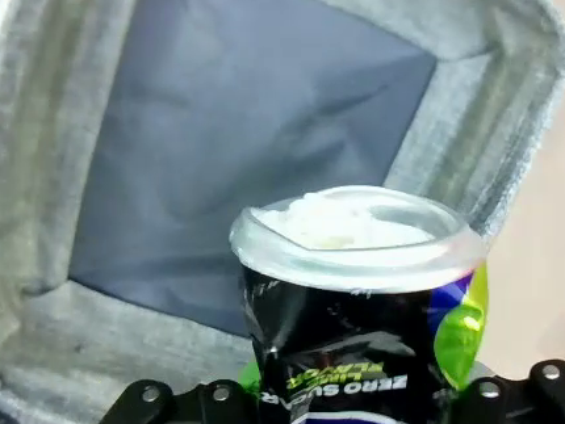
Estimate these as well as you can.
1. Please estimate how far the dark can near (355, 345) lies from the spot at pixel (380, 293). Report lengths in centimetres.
1.3 centimeters
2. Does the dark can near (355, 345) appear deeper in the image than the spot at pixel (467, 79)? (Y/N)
N
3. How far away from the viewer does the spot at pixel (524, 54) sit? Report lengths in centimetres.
19.9 centimeters
